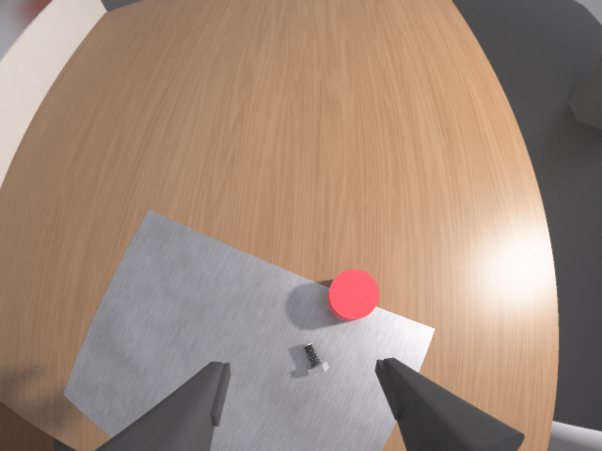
closest to fingertips? the cylinder near x=353, y=295 / the surface at x=471, y=322
the cylinder near x=353, y=295

What distance along the pointing axis separates the jaws from the bolt near x=314, y=361? Say it as you would aloud.
fourteen centimetres

Identify the one nearer the gripper fingertips: the surface at x=534, y=256 or the surface at x=222, y=360.
the surface at x=222, y=360

so is the bolt near x=314, y=361 left of the tool tip or what
Answer yes or no.
no

